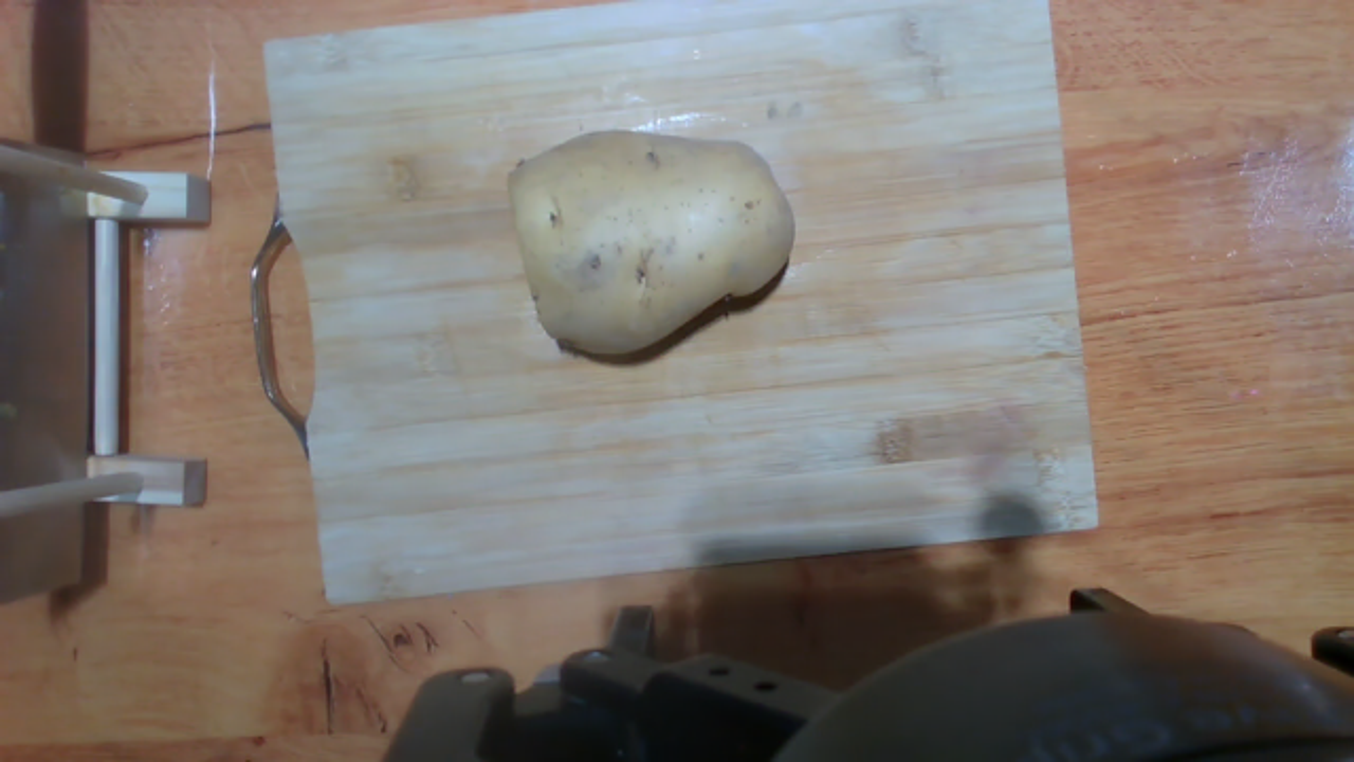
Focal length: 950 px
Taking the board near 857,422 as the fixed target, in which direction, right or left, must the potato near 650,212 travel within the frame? Right.
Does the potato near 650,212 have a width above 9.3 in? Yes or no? No.
